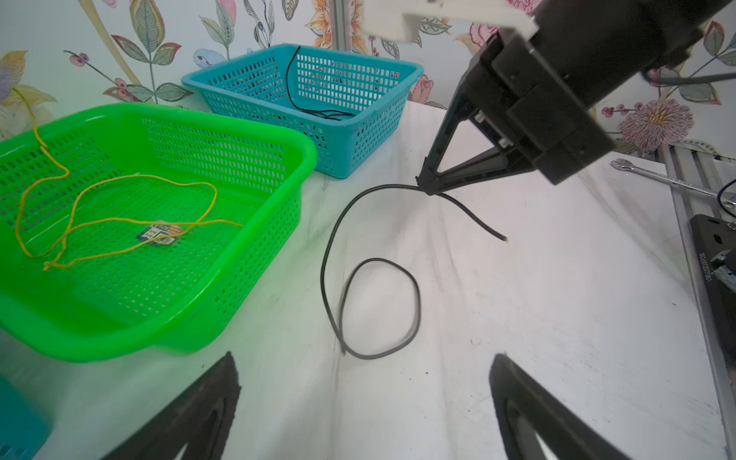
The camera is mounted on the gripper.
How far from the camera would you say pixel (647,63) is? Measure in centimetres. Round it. 11 centimetres
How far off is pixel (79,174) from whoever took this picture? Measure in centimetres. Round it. 36 centimetres
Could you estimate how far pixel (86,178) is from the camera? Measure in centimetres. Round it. 36 centimetres
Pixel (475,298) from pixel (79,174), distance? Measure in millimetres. 537 millimetres
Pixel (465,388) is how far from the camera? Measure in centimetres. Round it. 22 centimetres
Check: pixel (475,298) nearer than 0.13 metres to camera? Nope
